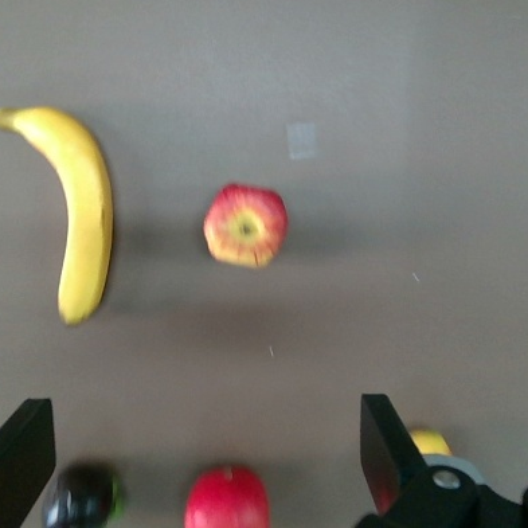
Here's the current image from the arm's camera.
| lateral move to align with the banana | Left by 11.7 centimetres. |
| remaining stroke from fingertips to the apple | 24.2 centimetres. |
| Tool tip up/down in camera frame to the apple | Up. |
| the apple left/right of gripper | Right. |
